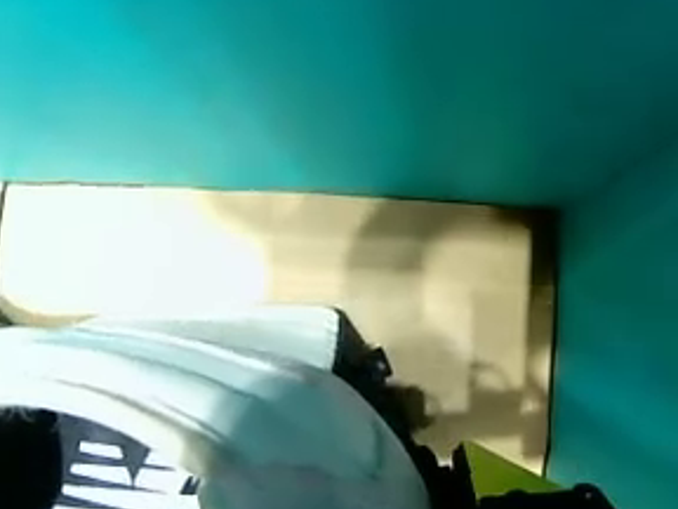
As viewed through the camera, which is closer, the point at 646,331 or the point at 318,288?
the point at 646,331

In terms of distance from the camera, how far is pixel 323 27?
0.233 feet

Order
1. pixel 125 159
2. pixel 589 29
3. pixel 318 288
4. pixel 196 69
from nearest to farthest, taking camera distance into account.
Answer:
pixel 589 29, pixel 196 69, pixel 125 159, pixel 318 288

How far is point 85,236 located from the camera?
167 millimetres

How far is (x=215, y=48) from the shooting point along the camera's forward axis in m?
0.079

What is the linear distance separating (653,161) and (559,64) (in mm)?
52

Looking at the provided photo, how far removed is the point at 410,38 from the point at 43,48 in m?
0.069

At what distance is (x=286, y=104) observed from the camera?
0.100 m

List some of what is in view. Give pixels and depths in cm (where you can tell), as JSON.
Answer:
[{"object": "white shoe", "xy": [104, 477]}, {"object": "box wall", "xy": [408, 5], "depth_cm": 6.4}]

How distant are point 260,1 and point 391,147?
0.059 meters

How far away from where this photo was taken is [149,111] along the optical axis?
4.19 inches

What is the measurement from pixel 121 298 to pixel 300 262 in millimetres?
66

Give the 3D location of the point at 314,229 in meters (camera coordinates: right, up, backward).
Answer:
(-0.008, 0.008, -0.161)

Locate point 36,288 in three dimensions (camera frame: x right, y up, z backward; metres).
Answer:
(-0.119, -0.012, -0.168)

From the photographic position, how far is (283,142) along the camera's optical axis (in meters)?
0.121

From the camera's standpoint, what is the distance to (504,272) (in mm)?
155

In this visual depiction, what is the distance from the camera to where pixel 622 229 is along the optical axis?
0.390 ft

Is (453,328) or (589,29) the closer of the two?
(589,29)
